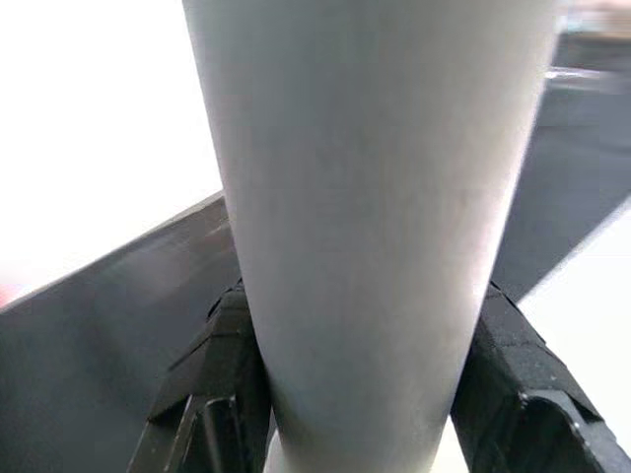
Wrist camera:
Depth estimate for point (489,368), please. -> Looks like 61 millimetres.
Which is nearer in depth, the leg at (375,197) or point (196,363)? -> I'd say the leg at (375,197).
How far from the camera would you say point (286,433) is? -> The camera is 71 millimetres from point (286,433).
